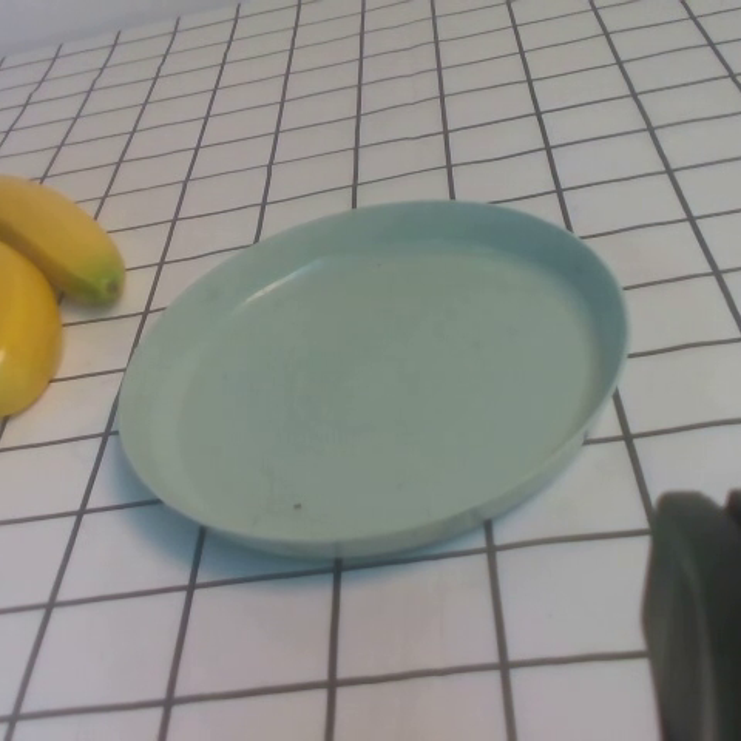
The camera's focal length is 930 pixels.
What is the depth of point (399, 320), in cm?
36.5
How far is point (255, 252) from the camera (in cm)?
39.6
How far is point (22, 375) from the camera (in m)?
0.366
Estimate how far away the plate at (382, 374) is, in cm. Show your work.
True size: about 18.0 cm
Opposite edges: (125, 449), (624, 313)
Size in the image = sqrt((624 - 125)^2 + (449 - 313)^2) = 517 px
Depth = focal length * true size / size in the image = 930 * 18.0 / 517 = 32.4 cm
